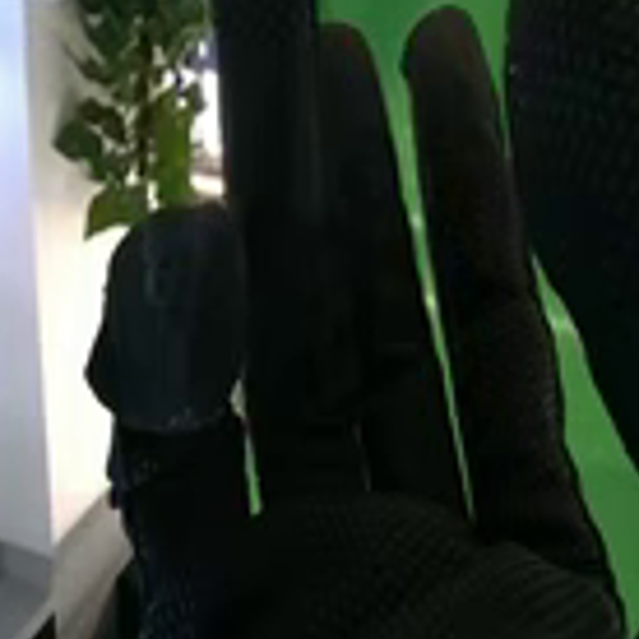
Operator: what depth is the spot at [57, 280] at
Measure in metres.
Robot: 2.784 m
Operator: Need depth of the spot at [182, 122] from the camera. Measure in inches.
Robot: 111.6 in
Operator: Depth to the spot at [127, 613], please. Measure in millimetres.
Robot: 3411 mm
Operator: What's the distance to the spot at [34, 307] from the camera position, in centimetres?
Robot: 272.2 cm
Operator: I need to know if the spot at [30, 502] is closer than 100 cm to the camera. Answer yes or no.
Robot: No
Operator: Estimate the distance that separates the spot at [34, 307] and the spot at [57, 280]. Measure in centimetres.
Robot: 12.6 cm
